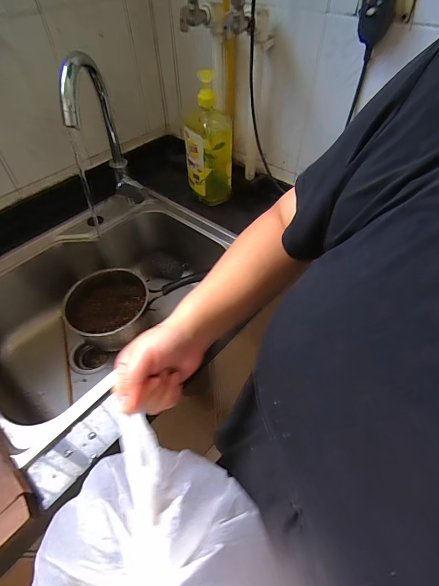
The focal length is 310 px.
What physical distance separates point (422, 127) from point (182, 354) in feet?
0.855

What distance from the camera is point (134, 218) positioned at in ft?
2.656

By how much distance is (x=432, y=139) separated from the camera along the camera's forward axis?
0.602 feet

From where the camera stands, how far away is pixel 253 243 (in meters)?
0.380

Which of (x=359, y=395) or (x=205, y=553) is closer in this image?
(x=359, y=395)

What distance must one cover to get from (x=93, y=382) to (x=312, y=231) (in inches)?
24.31

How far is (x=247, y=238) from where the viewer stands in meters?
0.392

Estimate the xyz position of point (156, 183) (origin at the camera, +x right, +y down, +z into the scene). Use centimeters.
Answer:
(-20.3, -35.5, 101.8)

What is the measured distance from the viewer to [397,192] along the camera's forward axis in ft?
0.630

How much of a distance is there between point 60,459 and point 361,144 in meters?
0.503

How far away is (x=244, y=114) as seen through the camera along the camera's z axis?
737mm

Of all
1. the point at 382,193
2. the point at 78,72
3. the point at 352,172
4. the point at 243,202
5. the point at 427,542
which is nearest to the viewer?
the point at 427,542

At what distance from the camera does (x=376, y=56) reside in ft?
1.729

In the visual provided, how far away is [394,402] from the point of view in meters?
0.168

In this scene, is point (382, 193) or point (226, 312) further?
point (226, 312)

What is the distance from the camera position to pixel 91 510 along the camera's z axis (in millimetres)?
253

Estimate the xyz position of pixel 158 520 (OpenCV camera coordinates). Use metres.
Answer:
(-0.048, 0.181, 0.251)

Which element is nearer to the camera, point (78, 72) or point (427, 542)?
point (427, 542)

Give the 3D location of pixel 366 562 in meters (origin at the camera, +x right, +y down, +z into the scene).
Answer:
(0.074, 0.135, 0.157)

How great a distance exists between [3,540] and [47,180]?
0.746 metres

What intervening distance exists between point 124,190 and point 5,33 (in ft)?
1.486

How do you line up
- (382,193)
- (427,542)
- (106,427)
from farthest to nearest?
(106,427)
(382,193)
(427,542)

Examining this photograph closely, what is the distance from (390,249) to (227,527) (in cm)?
24.8
